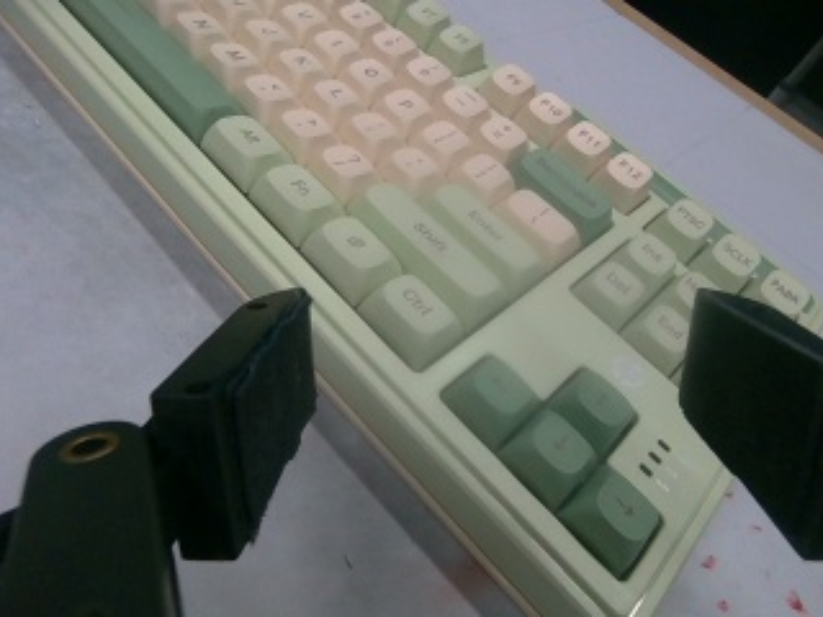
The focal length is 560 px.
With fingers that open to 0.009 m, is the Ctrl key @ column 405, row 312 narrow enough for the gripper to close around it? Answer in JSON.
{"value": false}
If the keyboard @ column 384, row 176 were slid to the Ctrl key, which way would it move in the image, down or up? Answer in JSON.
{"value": "down"}
